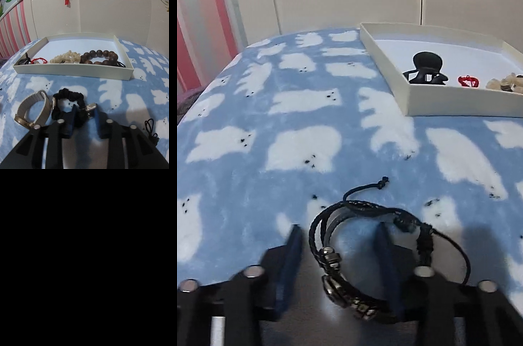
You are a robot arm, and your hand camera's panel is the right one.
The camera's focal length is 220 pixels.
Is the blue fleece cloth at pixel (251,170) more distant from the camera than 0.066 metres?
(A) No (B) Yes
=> (B)
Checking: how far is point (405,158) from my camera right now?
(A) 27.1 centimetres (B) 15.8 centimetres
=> (B)
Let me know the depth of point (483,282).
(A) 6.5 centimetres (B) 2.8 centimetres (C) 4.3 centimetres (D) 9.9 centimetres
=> (A)
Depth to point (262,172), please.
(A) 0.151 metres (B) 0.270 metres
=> (A)
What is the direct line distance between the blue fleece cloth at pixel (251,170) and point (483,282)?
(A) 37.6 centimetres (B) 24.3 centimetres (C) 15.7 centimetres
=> (C)
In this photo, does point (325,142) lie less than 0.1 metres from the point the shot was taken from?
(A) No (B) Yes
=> (A)
